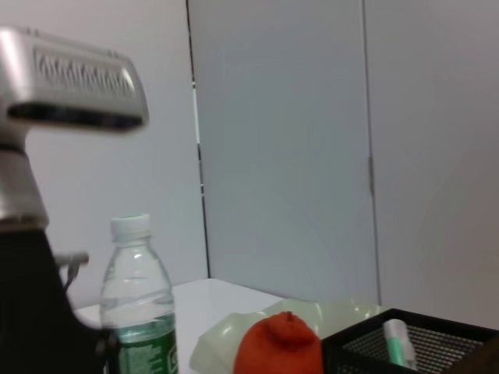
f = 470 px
In standard image coordinates, is the x value of the cap at pixel (129,227) less than half the image width? -> yes
Swinging the camera to the right, is the bottle at pixel (137,307) lost from view later or earlier than the middle of the current shot? -> earlier
